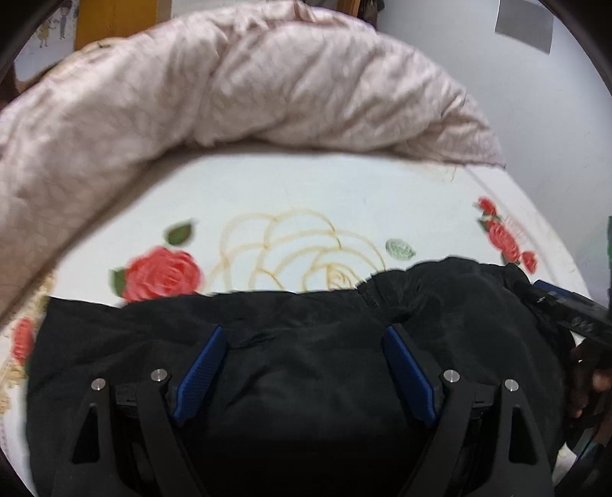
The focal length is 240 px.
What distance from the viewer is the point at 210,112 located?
0.282 m

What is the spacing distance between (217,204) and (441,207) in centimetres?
33.4

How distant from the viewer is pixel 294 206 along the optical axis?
27.7 centimetres

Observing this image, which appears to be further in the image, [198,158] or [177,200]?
[198,158]

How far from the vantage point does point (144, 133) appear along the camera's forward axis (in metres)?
0.219

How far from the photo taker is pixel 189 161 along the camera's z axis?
1.061ft

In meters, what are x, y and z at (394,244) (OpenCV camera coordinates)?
(0.109, -0.021, 0.263)

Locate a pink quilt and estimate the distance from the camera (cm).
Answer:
(230, 96), 26.7 cm

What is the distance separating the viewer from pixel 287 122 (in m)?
0.324

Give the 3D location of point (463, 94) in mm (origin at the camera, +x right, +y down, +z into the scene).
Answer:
(352, -367, 323)

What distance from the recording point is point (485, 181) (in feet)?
1.255

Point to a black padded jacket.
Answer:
[306,382]

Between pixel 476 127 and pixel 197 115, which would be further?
pixel 476 127

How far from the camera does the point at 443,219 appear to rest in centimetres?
30.7

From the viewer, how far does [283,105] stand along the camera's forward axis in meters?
0.293

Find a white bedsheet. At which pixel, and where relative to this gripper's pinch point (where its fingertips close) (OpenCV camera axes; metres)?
(306, 191), offset (0.005, -0.127, 0.168)

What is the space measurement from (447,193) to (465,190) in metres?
0.064

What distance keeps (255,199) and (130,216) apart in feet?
0.557

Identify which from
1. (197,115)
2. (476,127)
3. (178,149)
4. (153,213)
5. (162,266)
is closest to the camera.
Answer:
(162,266)

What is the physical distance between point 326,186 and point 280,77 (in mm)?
180
